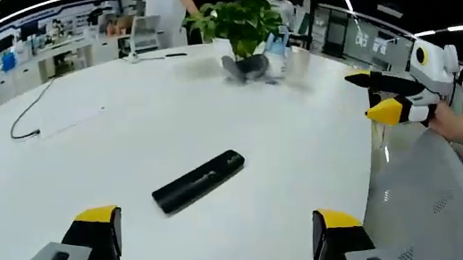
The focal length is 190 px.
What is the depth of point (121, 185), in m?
0.240
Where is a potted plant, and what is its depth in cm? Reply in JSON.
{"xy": [239, 29], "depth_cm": 61.3}
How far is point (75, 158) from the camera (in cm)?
26.9
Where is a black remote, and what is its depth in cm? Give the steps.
Location: (198, 180)
Opposite edges: (193, 169), (207, 193)
Size in the image = sqrt((207 - 193)^2 + (193 - 169)^2) = 28 px
Real size ≈ 3.9 cm
Distance = focal length * real size / size in the image = 190 * 3.9 / 28 = 26.5 cm
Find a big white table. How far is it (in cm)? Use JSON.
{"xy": [192, 119], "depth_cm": 41.1}
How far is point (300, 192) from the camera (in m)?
0.251
